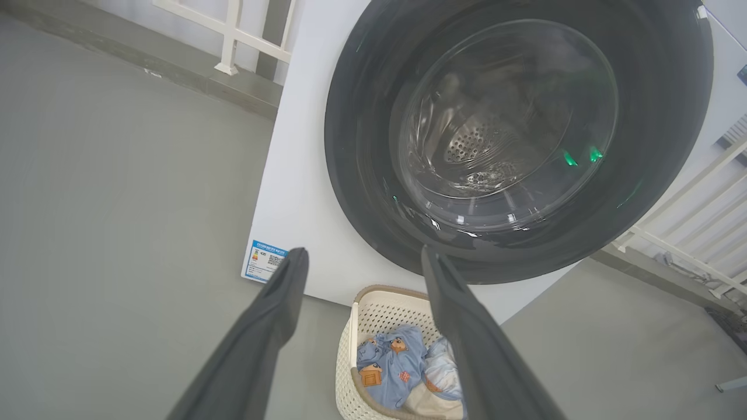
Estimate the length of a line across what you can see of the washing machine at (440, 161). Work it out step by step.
Real size ≈ 55.8 cm
Endpoints: (266, 161), (685, 161)
Size in the image = 685 − 266 = 419 px
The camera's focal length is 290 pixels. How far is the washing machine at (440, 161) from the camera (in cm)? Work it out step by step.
Depth = focal length × real size ÷ size in the image = 290 × 55.8 ÷ 419 = 38.6 cm
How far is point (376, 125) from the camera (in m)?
0.365
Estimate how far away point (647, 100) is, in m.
0.329
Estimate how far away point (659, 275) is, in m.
1.429
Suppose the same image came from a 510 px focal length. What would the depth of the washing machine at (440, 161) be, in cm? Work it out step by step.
Depth = focal length × real size ÷ size in the image = 510 × 55.8 ÷ 419 = 67.9 cm
